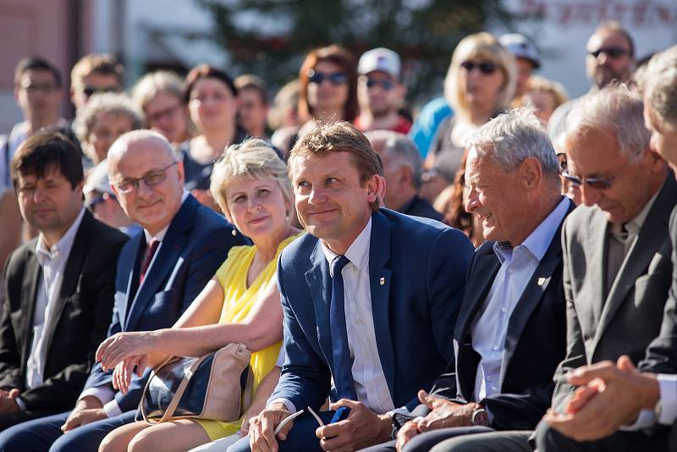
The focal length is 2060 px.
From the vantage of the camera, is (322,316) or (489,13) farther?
(489,13)

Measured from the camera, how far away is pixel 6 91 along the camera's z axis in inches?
1337

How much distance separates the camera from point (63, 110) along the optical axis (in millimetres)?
35219

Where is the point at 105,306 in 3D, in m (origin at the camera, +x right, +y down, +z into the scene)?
(-1.27, 0.44, 11.25)

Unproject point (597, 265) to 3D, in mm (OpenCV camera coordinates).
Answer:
(879, 133, 6980)

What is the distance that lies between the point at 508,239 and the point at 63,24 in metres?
28.3

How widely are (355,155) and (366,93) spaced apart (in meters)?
6.85

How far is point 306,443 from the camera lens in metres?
8.30

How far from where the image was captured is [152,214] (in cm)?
1084

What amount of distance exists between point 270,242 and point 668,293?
3613mm

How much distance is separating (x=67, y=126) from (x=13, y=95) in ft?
55.3

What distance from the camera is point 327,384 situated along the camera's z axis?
901cm

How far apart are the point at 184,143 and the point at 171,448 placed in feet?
24.3

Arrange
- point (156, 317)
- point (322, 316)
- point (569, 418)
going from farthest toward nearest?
point (156, 317), point (322, 316), point (569, 418)

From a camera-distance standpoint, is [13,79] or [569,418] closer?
[569,418]

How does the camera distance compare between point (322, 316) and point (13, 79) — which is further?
point (13, 79)

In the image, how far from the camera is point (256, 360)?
9695 mm

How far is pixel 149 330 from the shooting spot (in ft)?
34.4

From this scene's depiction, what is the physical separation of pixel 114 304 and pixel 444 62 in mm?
22146

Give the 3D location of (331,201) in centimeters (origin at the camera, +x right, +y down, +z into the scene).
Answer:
(-3, -10, 842)

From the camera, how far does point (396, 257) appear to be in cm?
847

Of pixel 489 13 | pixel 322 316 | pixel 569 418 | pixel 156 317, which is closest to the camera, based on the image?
pixel 569 418

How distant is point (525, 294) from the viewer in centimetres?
761
